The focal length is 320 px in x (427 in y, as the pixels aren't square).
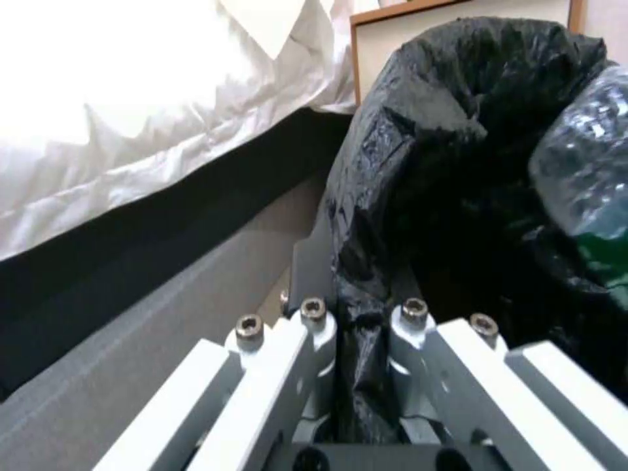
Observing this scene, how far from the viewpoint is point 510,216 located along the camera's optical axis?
6.50 inches

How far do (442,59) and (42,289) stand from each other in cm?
46.7

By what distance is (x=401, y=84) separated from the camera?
0.377 feet

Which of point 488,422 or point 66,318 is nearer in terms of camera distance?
point 488,422

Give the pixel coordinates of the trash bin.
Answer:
(458, 163)

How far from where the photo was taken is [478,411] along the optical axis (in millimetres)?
66

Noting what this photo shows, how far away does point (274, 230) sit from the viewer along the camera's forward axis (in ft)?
2.567

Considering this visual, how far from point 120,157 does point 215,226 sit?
0.678 ft

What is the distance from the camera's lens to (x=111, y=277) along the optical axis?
1.455 ft

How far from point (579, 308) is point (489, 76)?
3.77 inches

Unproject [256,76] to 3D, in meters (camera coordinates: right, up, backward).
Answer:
(-0.093, 0.198, -0.532)

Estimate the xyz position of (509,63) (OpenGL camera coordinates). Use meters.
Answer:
(0.086, 0.056, -0.137)

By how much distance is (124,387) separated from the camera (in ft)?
1.496

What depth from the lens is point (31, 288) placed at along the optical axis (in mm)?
373

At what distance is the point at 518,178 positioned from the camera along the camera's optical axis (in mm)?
163

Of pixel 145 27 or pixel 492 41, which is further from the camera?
pixel 145 27

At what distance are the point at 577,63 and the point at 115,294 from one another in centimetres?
52.3

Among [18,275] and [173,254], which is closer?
[18,275]
